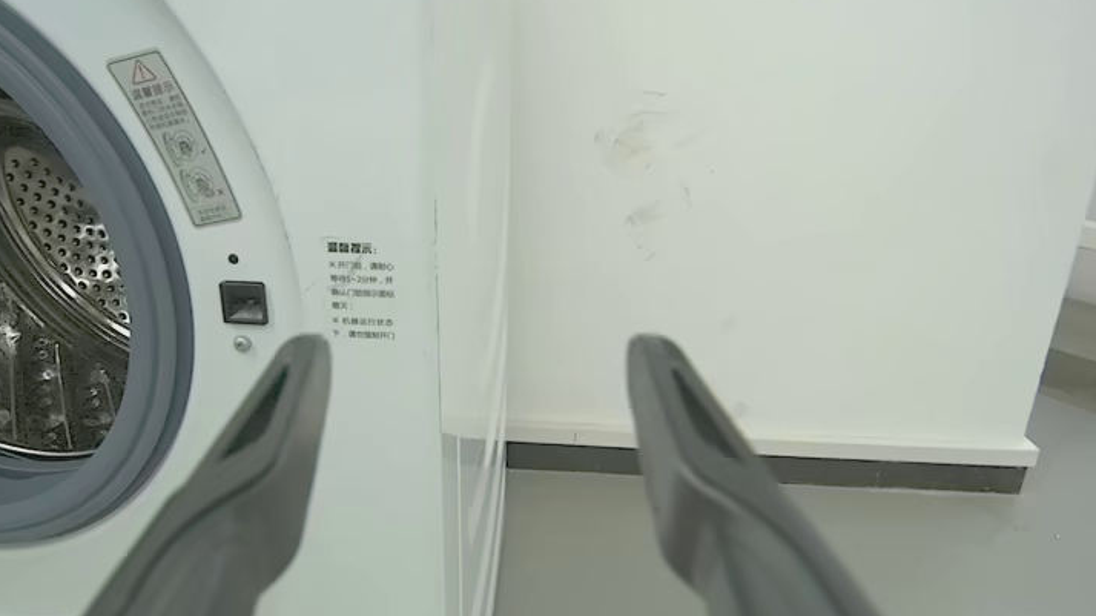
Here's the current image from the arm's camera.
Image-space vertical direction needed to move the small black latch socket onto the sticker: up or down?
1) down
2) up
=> 2) up
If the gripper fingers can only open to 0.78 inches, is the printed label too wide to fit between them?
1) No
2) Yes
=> 2) Yes
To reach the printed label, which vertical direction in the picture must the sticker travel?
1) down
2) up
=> 1) down
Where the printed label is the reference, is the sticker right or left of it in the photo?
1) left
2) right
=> 1) left
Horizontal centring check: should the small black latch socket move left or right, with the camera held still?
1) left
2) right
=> 2) right
